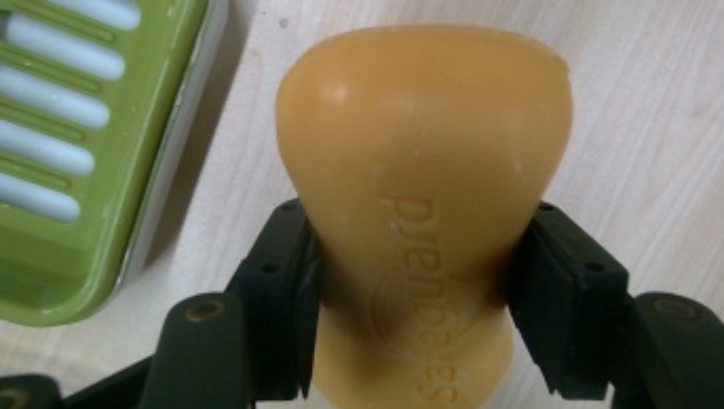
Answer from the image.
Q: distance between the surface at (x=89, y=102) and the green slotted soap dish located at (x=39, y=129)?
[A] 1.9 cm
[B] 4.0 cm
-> [A]
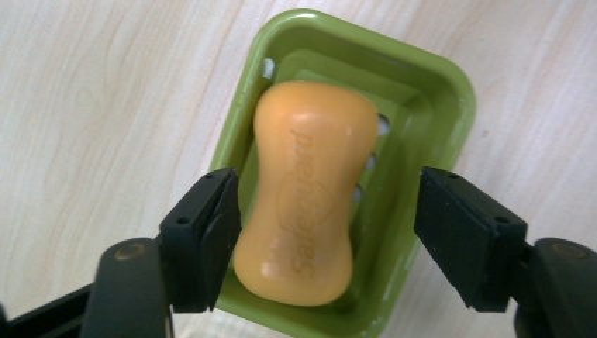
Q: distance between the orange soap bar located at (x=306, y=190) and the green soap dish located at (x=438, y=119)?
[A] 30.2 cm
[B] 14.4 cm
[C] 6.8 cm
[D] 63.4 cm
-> [C]
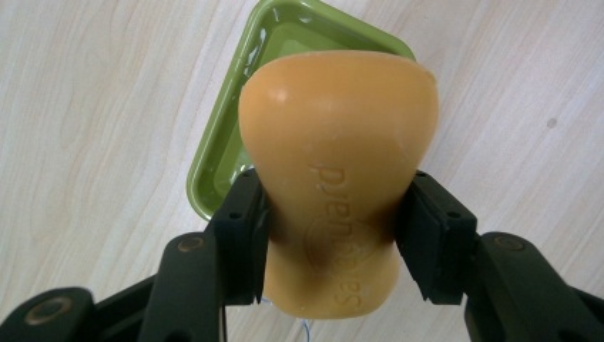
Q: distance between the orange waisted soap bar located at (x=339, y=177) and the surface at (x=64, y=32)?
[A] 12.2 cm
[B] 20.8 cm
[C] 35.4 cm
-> [B]
